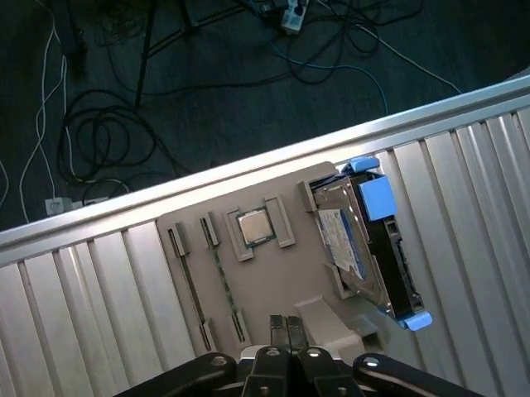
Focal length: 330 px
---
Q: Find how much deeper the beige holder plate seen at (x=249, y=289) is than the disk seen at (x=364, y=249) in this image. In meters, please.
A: 0.132 m
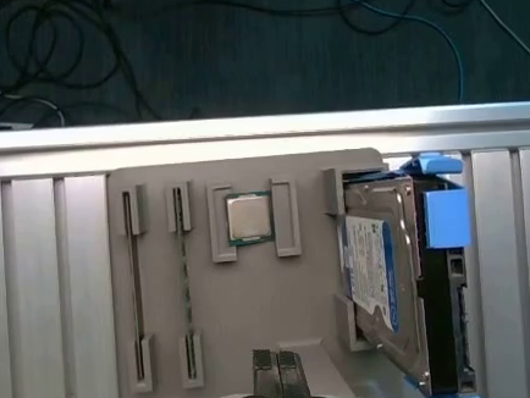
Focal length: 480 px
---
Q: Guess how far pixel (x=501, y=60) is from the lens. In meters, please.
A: 1.259 m
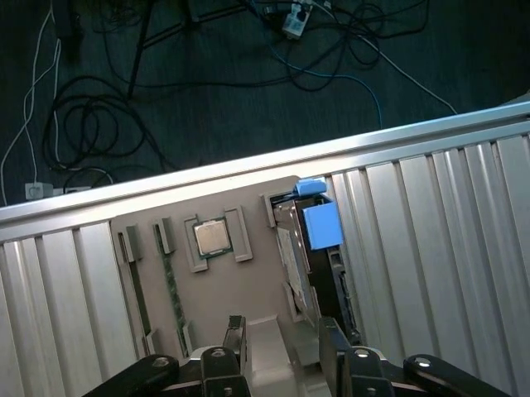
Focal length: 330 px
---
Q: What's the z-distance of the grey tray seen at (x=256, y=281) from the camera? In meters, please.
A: 0.348 m
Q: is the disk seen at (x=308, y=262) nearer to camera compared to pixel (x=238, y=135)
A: Yes
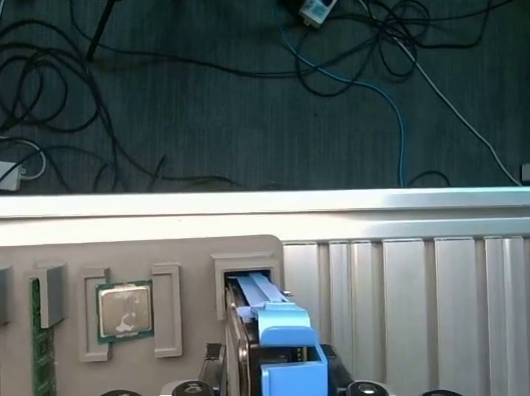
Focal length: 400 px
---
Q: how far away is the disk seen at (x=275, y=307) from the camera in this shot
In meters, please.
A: 0.141 m
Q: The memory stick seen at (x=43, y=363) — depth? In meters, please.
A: 0.238 m
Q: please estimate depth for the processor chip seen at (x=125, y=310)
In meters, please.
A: 0.252 m
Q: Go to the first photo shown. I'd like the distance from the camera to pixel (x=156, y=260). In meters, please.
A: 0.369 m
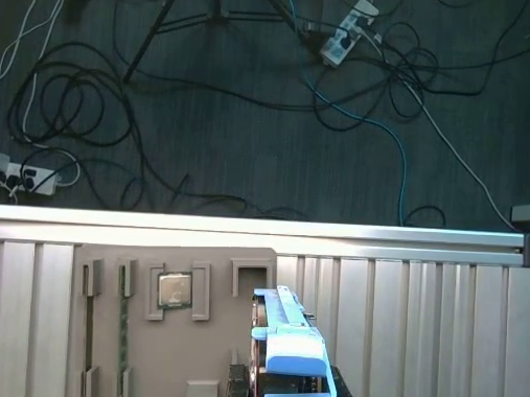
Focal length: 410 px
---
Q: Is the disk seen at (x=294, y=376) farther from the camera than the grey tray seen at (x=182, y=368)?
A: No
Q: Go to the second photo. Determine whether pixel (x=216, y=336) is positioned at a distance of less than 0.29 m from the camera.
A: No
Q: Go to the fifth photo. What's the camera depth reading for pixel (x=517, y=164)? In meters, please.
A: 1.386 m
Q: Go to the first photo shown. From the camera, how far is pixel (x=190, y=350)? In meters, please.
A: 0.365 m
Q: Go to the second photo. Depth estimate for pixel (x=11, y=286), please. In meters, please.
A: 0.361 m
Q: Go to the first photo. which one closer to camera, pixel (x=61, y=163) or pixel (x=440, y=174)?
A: Pixel (x=440, y=174)
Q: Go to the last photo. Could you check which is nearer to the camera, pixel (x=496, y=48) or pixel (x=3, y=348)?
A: Pixel (x=3, y=348)
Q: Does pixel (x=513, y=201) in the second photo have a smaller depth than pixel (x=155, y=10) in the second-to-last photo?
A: Yes
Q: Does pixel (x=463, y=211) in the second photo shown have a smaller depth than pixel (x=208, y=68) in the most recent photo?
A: Yes
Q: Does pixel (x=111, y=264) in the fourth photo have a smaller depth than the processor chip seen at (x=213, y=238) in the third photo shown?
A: Yes
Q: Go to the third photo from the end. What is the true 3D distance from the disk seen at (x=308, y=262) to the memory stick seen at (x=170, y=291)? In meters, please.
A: 0.174 m
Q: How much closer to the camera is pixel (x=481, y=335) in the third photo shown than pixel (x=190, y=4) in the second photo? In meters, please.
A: 0.829 m
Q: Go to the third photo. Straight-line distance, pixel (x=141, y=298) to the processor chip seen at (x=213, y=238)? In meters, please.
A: 0.096 m
